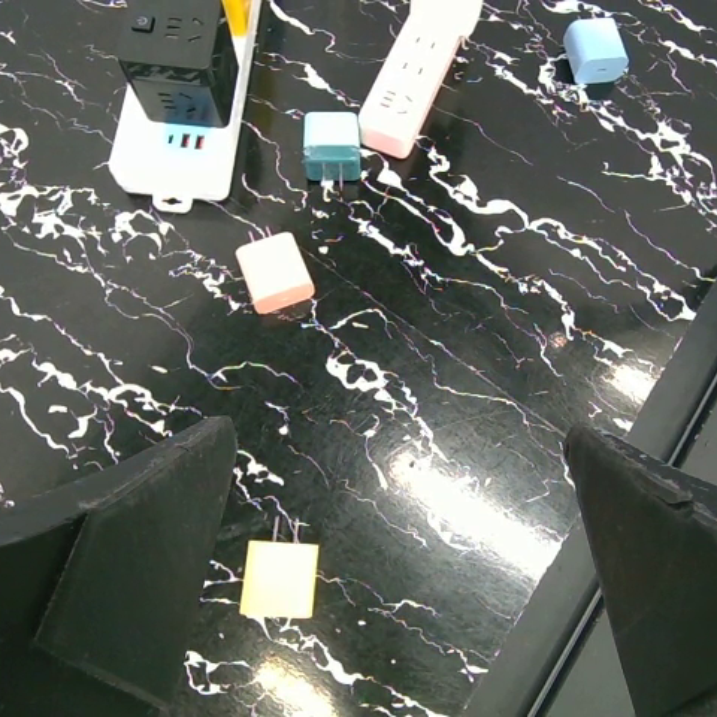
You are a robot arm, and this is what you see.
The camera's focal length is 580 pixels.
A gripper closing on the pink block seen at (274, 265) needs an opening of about 4 centimeters.
